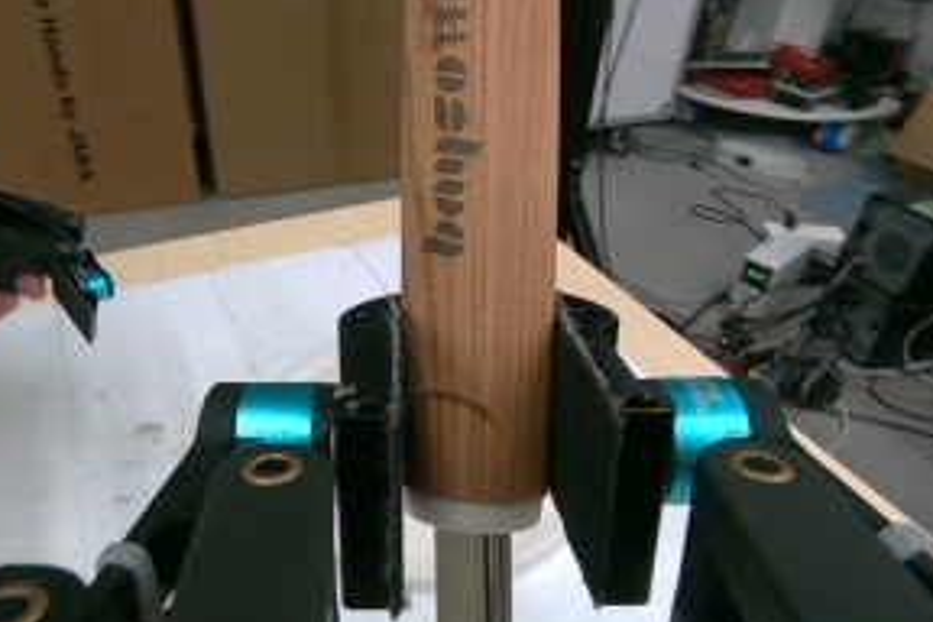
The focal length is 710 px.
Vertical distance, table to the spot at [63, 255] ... 140mm
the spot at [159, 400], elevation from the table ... 0mm
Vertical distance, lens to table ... 317mm
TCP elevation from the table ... 247mm
